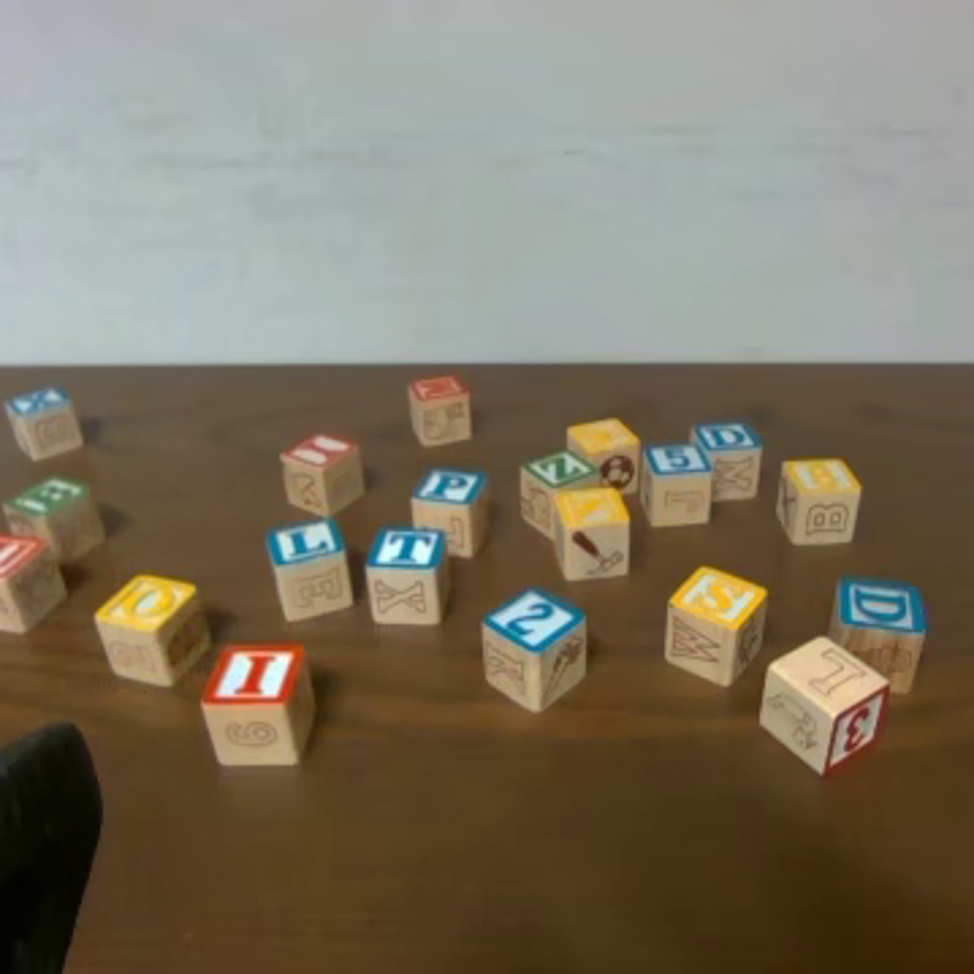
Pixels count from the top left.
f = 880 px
Q1. Camera distance of the blue-faced cube @ (877, 614)?
A1. 13.3 inches

Q2. Camera distance of the yellow-faced cube @ (153, 633)?
A2. 13.2 inches

Q3. teleop check: sideways distance from claw to the yellow-faced cube @ (153, 633)?
A3. left: 5.8 inches

